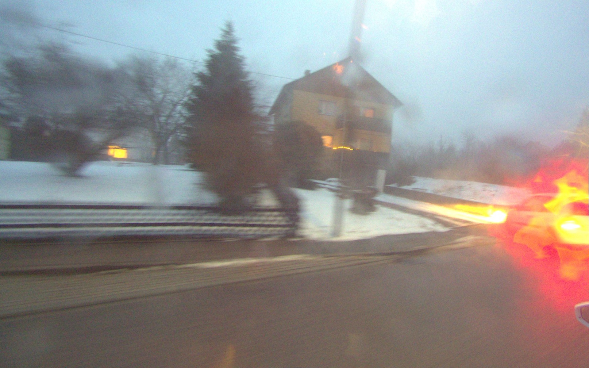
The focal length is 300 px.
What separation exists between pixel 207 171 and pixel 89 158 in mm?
5111

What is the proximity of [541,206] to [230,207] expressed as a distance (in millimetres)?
8031

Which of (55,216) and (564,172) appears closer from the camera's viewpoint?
(55,216)

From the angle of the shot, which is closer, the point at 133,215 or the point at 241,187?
the point at 133,215

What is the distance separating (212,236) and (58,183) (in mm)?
5631

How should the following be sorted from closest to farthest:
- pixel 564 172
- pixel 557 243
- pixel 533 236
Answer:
pixel 557 243
pixel 533 236
pixel 564 172

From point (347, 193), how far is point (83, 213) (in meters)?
9.29

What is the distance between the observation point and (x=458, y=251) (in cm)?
730

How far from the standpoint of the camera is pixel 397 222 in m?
9.66

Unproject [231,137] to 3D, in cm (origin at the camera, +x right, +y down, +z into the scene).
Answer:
(-174, -125, 802)

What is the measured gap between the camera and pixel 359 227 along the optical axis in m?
8.71

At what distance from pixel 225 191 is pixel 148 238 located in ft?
8.82

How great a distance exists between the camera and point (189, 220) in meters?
6.65

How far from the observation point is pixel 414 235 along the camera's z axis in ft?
28.5

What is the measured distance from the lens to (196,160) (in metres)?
7.24

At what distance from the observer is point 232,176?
8.60 m

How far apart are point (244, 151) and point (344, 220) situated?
3.66 metres

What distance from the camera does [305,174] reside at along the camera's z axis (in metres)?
14.1

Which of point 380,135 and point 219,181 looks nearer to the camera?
point 219,181

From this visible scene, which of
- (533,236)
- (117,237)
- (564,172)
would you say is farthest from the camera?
(564,172)

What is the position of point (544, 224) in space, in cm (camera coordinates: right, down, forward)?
(627, 92, 763)

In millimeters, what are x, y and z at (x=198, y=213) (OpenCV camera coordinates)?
(-2260, 603, 6945)

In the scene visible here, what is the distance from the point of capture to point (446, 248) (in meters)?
7.41
